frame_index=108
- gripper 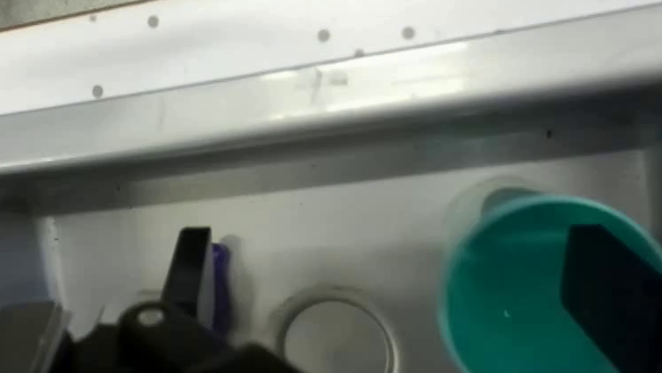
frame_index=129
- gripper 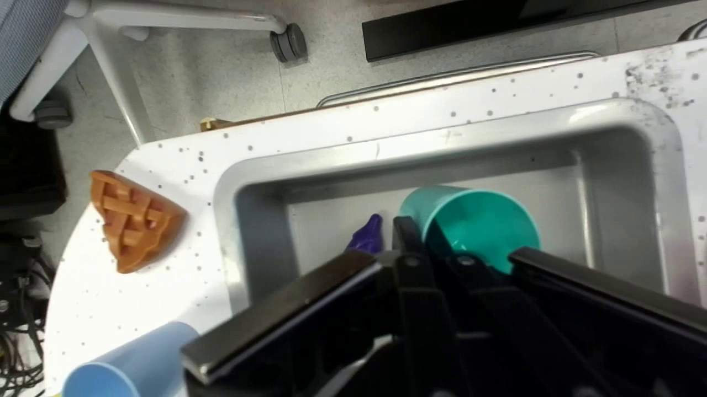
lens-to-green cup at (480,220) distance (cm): 18.6
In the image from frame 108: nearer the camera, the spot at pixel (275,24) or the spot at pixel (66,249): spot at pixel (275,24)
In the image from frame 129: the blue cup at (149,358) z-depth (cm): 22.0
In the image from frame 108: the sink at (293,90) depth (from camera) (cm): 14.2
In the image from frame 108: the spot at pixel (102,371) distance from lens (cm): 10.1
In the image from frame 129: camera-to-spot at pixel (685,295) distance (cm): 19.0
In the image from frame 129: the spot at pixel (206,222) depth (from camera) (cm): 25.1
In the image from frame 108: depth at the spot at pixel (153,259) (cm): 22.3
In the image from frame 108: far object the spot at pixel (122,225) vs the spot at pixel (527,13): spot at pixel (122,225)
